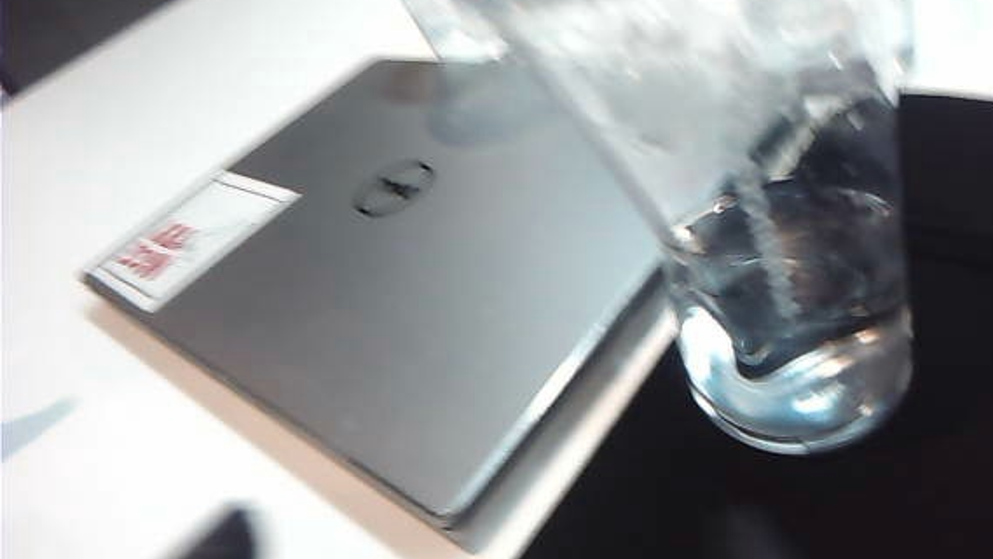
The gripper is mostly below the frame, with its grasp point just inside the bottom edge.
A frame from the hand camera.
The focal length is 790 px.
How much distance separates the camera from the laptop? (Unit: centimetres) 33 centimetres.
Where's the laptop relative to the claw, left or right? Left.
